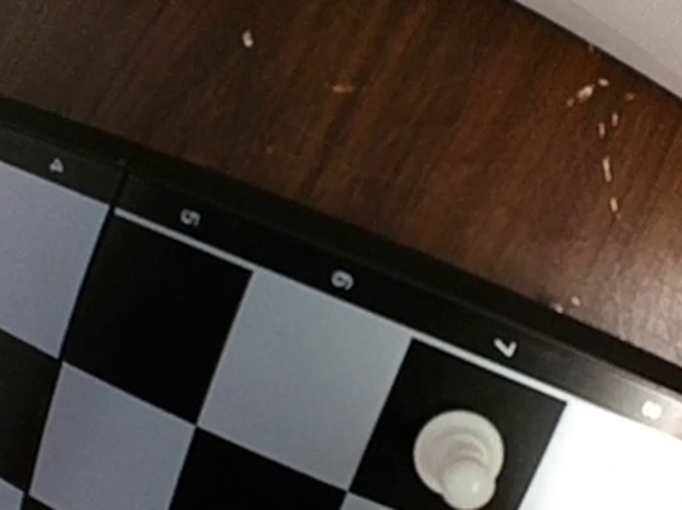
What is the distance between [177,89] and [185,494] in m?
0.087

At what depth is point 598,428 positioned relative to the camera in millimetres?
105

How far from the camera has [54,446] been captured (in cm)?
11.7

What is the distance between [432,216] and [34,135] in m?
0.087

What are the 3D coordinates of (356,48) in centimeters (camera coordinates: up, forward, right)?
(4.5, 13.1, 0.3)

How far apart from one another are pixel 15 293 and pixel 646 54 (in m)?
0.132

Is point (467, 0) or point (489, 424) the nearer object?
point (489, 424)

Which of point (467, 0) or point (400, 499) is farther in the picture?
point (467, 0)

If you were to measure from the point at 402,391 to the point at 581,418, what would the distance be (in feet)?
0.111

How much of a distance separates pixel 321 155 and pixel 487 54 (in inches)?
1.65

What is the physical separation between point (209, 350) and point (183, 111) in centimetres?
5.5

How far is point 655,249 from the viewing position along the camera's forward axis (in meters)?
0.121

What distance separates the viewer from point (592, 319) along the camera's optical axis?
0.399ft

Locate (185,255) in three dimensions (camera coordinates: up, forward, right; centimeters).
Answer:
(0.0, 11.6, -3.0)

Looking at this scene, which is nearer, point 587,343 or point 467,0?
point 587,343

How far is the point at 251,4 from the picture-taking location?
0.135m

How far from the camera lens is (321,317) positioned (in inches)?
4.42

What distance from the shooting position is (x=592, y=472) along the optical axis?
0.104 meters

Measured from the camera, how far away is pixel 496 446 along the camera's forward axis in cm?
10.2

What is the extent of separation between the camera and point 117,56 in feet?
0.452

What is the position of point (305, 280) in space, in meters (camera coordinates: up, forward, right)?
(-0.005, 0.113, -0.007)
